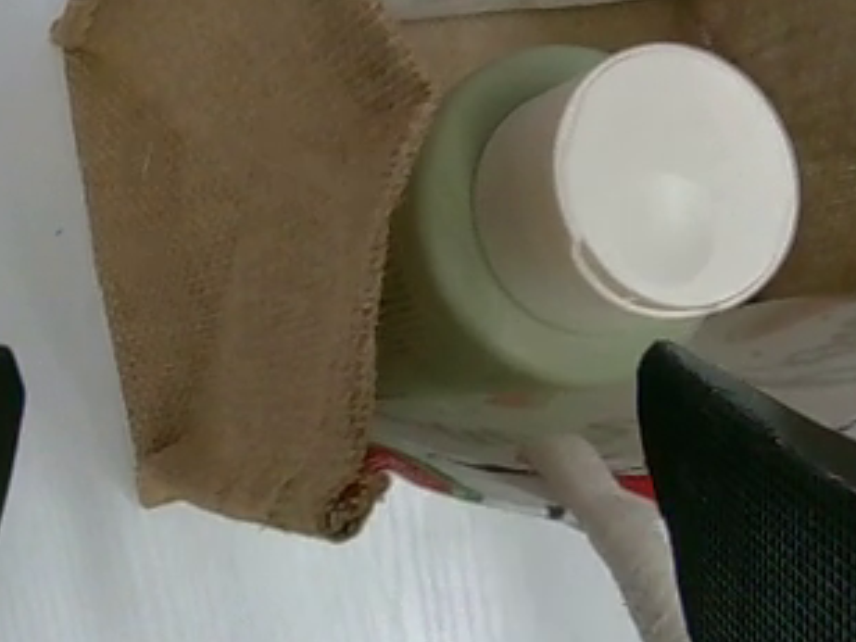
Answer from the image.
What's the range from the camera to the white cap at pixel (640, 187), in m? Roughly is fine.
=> 0.18 meters
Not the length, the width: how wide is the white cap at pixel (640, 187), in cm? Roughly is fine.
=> 6 centimeters
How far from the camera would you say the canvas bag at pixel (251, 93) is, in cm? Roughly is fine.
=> 23 centimeters
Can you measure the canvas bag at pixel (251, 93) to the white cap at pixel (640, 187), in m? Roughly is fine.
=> 0.08 meters
